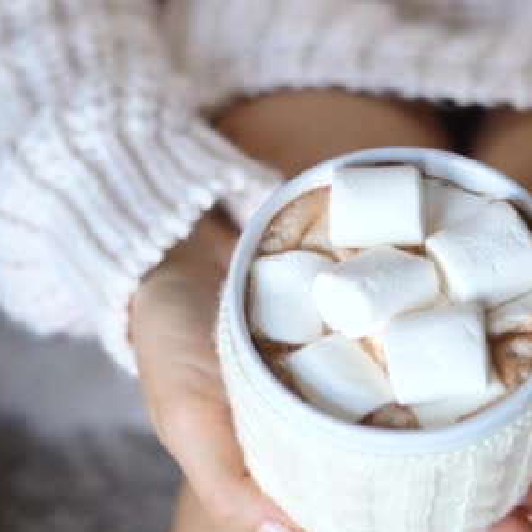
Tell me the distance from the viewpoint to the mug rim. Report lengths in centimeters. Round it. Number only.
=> 43
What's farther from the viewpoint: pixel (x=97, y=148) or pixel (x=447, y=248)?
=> pixel (x=97, y=148)
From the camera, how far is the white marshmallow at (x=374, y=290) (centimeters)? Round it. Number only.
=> 44
